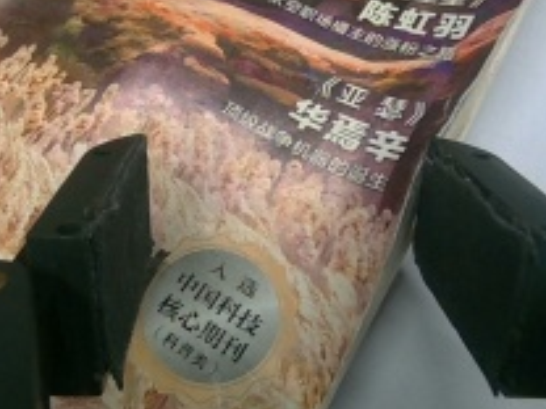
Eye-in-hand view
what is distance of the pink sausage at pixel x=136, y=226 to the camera pink sausage not visible
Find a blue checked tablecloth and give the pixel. not found
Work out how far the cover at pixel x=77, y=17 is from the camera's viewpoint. approximately 5.4 inches
